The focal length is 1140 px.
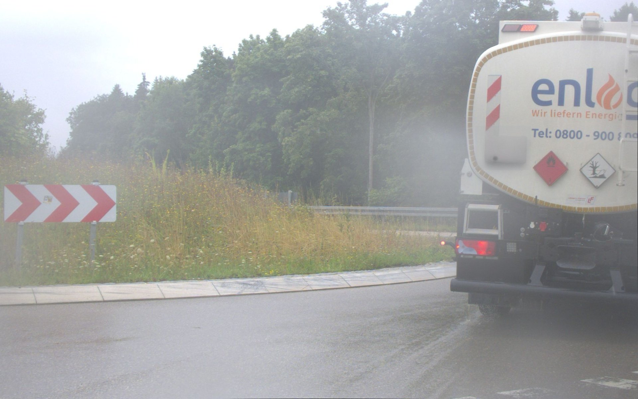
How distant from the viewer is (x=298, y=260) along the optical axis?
17.7 m

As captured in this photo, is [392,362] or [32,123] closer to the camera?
[392,362]

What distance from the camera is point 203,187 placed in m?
15.6

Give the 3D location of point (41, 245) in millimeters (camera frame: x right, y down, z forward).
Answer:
(-3751, 675, 15515)

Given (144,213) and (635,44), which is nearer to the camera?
(635,44)

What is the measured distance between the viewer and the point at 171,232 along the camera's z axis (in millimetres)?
15563

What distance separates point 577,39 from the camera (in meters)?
10.8

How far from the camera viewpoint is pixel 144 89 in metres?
15.5

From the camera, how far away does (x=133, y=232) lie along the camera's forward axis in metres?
15.6

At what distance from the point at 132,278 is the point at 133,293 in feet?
0.68

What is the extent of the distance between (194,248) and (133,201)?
1047mm

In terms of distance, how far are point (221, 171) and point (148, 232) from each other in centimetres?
130

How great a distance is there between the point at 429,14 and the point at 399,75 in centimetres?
66

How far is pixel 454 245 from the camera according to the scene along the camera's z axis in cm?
1096

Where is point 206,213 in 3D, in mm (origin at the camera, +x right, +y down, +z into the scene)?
(-1517, 244, 15701)

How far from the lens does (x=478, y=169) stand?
11160 mm

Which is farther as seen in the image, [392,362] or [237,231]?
[237,231]

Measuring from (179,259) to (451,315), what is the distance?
5.58 metres

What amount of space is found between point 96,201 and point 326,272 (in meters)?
3.45

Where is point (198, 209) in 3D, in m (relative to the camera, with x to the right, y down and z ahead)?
(-1.63, 0.19, 15.70)

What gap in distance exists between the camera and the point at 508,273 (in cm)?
1074
